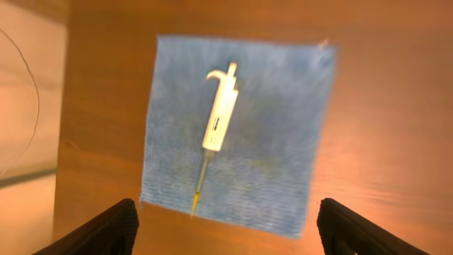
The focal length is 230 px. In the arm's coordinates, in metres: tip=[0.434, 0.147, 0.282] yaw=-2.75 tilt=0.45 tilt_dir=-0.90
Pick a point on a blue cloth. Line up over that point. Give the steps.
Blue cloth: at (283, 142)
Where the gripper would land: (256, 145)
Error right in the picture ~ 0.043 m
Error up in the picture ~ 0.005 m
Picture right, in the arm's axes = (cos(yaw), sin(yaw)) = (cos(-2.75), sin(-2.75)) = (-0.924, -0.382)
Picture up, in the arm's axes = (-sin(yaw), cos(yaw)) = (0.382, -0.924)
Move = error right * picture right + error up * picture up = 0.043 * (-0.924, -0.382) + 0.005 * (0.382, -0.924) = (-0.038, -0.021) m
Target = tip + move = (0.434, 0.147) + (-0.038, -0.021) = (0.396, 0.126) m
Distance to move = sqrt((-0.038)**2 + (-0.021)**2) = 0.043 m
Lined up before the move (within 0.02 m)? 0.043 >= 0.02, so no
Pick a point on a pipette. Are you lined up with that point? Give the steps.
Pipette: at (221, 120)
Where the gripper would land: (256, 145)
Error right in the picture ~ -0.057 m
Error up in the picture ~ 0.039 m
Picture right, in the arm's axes = (cos(yaw), sin(yaw)) = (cos(-2.75), sin(-2.75)) = (-0.924, -0.382)
Picture up, in the arm's axes = (-sin(yaw), cos(yaw)) = (0.382, -0.924)
Move = error right * picture right + error up * picture up = -0.057 * (-0.924, -0.382) + 0.039 * (0.382, -0.924) = (0.068, -0.014) m
Target = tip + move = (0.434, 0.147) + (0.068, -0.014) = (0.502, 0.133) m
Distance to move = sqrt(0.068**2 + (-0.014)**2) = 0.069 m
Lined up (within 0.02 m)? 0.069 >= 0.02, so no
